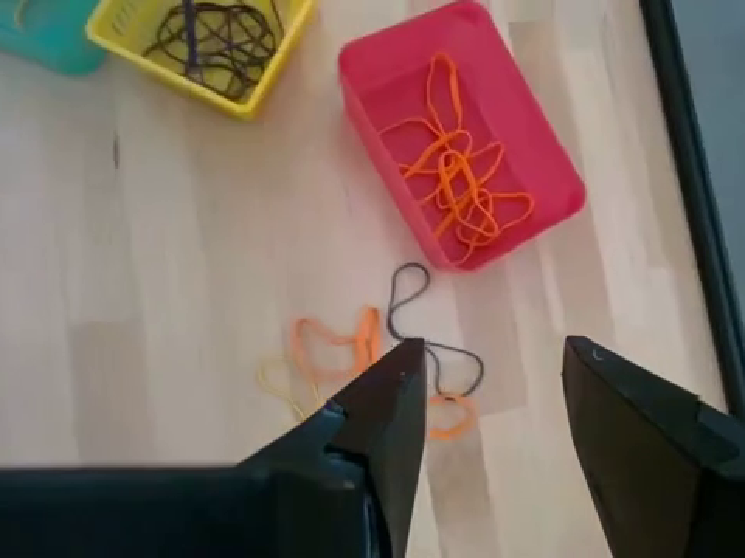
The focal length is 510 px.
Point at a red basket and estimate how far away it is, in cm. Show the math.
Position in the image: (385, 59)
Edges: (381, 174), (530, 91)
Apparent size = √((530 − 381)² + (174 − 91)²) = 171 px
True size ≈ 13.5 cm
Depth = focal length × true size / apparent size = 510 × 13.5 / 171 = 40.3 cm
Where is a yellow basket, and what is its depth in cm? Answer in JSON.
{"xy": [123, 24], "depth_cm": 34.7}
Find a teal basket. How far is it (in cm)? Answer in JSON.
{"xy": [33, 28], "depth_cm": 36.6}
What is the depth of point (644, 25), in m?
0.50
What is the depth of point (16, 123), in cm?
35.7
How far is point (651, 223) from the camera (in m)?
0.47
